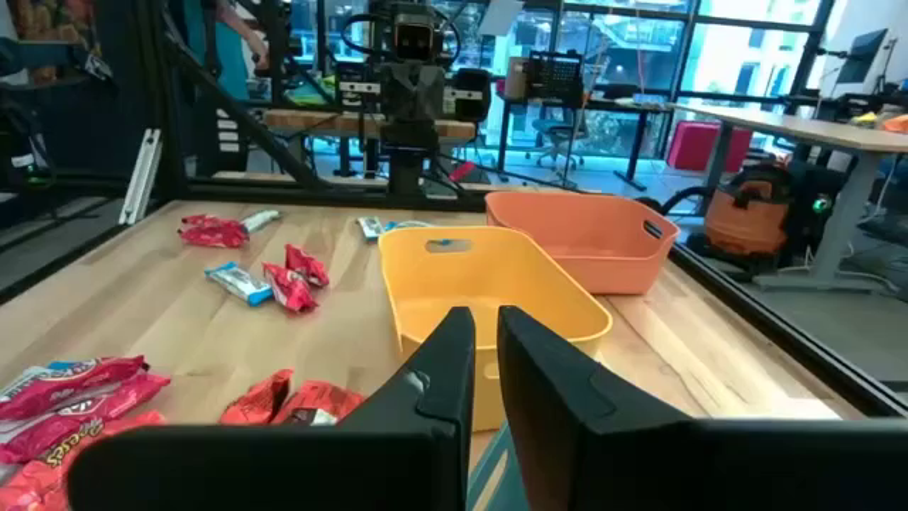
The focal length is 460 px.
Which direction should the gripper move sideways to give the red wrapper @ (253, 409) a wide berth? right
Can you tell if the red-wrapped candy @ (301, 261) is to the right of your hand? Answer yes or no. No.
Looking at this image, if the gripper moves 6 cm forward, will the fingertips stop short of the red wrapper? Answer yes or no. Yes.
